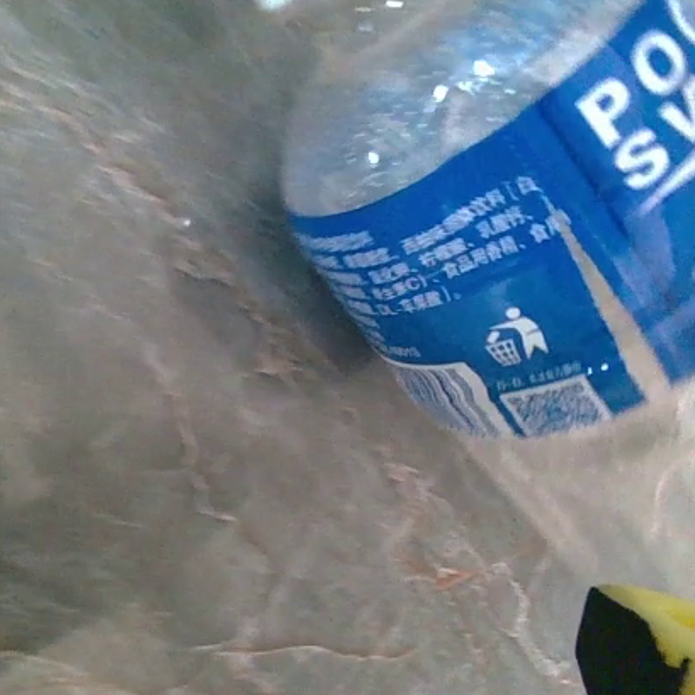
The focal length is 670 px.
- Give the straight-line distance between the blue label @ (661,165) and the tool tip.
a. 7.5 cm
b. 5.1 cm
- a
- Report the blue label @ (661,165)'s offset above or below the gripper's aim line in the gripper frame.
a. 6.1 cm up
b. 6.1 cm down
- a
